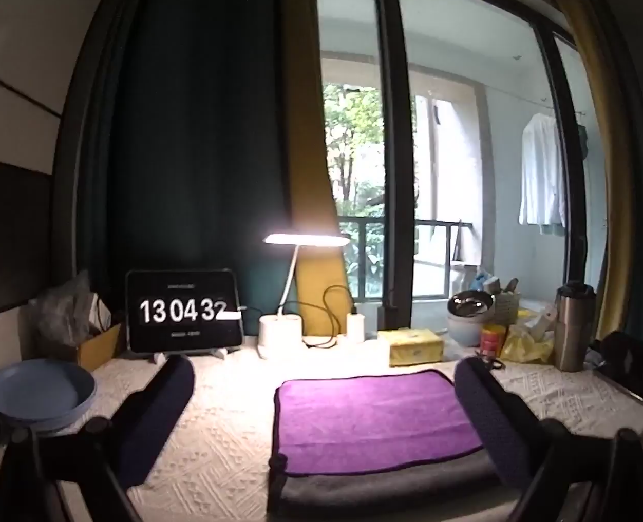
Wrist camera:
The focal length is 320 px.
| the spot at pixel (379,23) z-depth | 0.83 m |
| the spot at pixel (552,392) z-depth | 0.39 m |
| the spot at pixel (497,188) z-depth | 2.32 m |
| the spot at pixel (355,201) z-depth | 2.52 m |
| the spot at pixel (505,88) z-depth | 2.22 m |
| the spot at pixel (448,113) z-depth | 2.55 m |
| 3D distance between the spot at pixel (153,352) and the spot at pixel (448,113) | 2.97 m |
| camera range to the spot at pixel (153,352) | 0.54 m |
